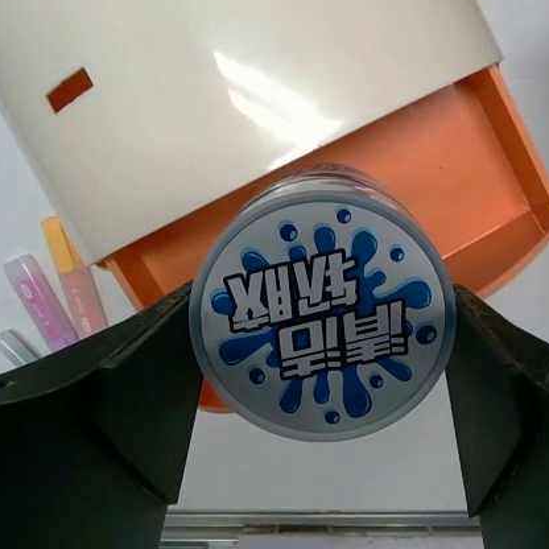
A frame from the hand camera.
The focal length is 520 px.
the round tin range from camera: 11.9 centimeters
the round tin grip opening: 6.2 centimeters
